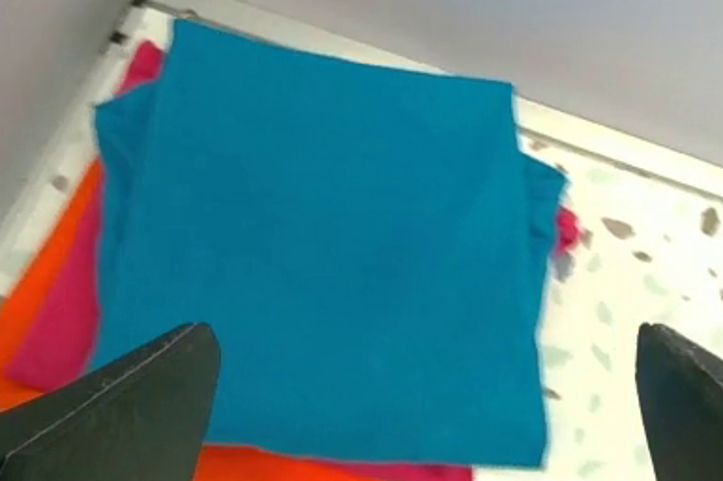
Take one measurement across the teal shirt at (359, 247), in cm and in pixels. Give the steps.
True span ≈ 22.8 cm
Endpoints: (103, 230), (548, 260)
Span in pixels = √((548 - 103)² + (260 - 230)²) = 446 px
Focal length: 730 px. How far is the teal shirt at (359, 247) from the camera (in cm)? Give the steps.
Depth = focal length · true span / span in pixels = 730 · 22.8 / 446 = 37.3 cm
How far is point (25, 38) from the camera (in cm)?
40.7
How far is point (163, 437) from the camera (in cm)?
12.1
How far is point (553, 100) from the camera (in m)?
0.47
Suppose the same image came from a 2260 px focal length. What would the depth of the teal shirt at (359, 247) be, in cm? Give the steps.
Depth = focal length · true span / span in pixels = 2260 · 22.8 / 446 = 115.5 cm
